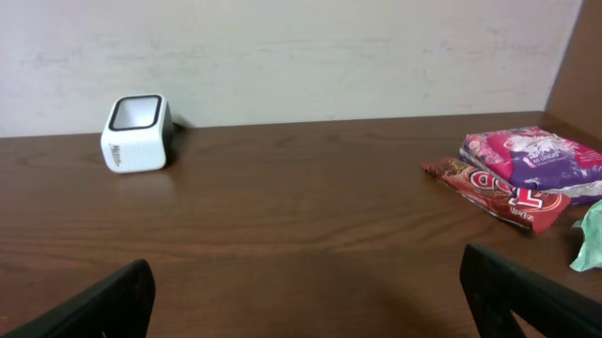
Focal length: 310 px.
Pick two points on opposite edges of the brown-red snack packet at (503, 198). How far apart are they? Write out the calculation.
Real size ≈ 15.7 cm
Opposite edges: (430, 174), (557, 216)
Size in the image = √((557 - 430)² + (216 - 174)²) = 134 px
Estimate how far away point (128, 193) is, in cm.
42.4
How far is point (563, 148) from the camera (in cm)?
36.4
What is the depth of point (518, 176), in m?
0.35
